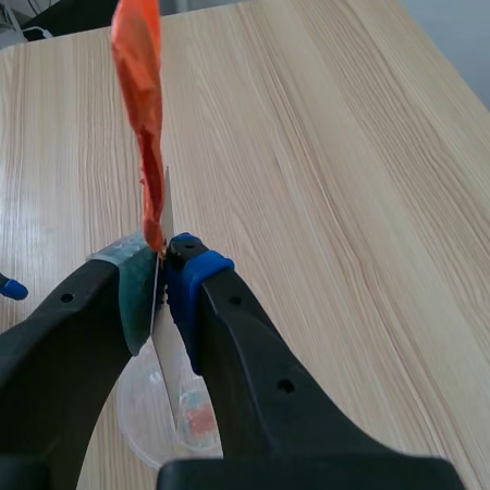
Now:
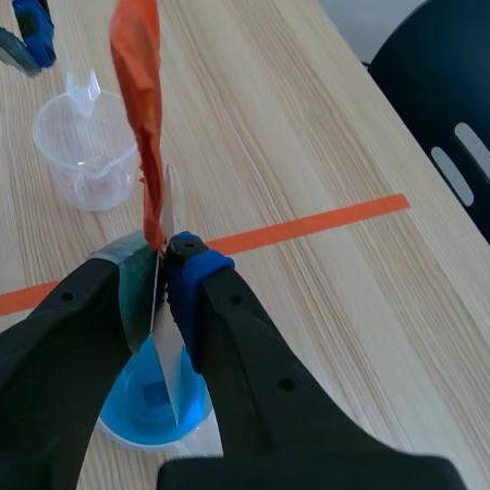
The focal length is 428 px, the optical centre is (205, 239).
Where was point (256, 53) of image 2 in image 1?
[401, 202]
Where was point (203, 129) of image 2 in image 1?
[326, 323]
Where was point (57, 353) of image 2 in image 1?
on the gripper
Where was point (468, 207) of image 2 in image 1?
out of view
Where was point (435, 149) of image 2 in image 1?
out of view
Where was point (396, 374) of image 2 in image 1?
out of view
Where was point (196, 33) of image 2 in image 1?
[322, 170]
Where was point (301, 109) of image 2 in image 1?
[466, 295]
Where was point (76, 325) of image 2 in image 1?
on the gripper
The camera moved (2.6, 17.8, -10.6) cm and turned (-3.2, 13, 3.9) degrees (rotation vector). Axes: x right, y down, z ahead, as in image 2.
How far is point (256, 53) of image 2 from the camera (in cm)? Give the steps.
Match in image 1: (401, 202)
Lens distortion: small
Corrected for the turn = (401, 202) rotated by (3.2, -13, -3.9) degrees = (290, 172)
Disparity in y = 172 - 53 = 119 px
Pixels from centre = 172 - 239 = -67 px
Depth = (focal length * move down - pixels from centre * move ahead) / disparity = (428 * 17.8 - (-67) * (-10.6)) / 119 = (7618.4 - 710.2) / 119 = 6908.2 / 119 = 58.1 cm
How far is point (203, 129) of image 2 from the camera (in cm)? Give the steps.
Match in image 1: (326, 323)
Lens distortion: small
Corrected for the turn = (326, 323) rotated by (3.2, -13, -3.9) degrees = (230, 291)
Disparity in y = 291 - 129 = 162 px
Pixels from centre = 291 - 239 = 52 px
Depth = (focal length * move down - pixels from centre * move ahead) / disparity = (428 * 17.8 - 52 * (-10.6)) / 162 = (7618.4 - (-551.2)) / 162 = 8169.6 / 162 = 50.4 cm
